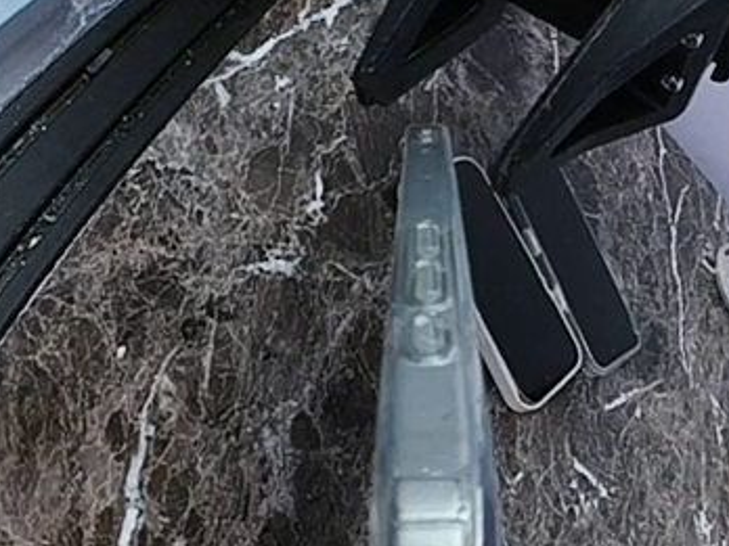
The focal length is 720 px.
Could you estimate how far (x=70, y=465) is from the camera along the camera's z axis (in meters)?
0.245

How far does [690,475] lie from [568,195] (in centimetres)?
23.1

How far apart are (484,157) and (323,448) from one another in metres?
0.238

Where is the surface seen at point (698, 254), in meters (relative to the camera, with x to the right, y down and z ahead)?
(0.312, -0.017, 0.621)

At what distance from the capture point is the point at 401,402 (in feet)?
0.229

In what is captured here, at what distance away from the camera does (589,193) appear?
0.535 metres

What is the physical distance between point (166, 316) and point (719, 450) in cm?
45.5

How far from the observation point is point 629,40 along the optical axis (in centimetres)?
15.3

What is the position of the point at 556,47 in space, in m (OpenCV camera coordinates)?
(0.167, -0.200, 0.594)

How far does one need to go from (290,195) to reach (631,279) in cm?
30.1

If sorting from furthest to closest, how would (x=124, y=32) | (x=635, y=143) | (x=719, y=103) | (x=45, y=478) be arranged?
(x=719, y=103), (x=635, y=143), (x=124, y=32), (x=45, y=478)

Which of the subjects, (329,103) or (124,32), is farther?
(329,103)

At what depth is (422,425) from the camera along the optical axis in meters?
0.066

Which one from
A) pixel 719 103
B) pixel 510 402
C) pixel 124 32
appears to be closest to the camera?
pixel 124 32

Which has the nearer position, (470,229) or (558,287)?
(470,229)

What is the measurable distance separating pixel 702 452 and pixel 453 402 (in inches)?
20.62

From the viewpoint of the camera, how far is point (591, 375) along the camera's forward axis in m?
0.449

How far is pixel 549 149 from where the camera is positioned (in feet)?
0.540

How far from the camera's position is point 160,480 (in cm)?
26.5

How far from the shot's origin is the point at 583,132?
0.180m

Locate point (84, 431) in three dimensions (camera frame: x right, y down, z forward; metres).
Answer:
(-0.106, 0.060, 0.253)

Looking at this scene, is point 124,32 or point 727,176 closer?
point 124,32

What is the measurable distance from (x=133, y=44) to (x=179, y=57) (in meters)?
0.025
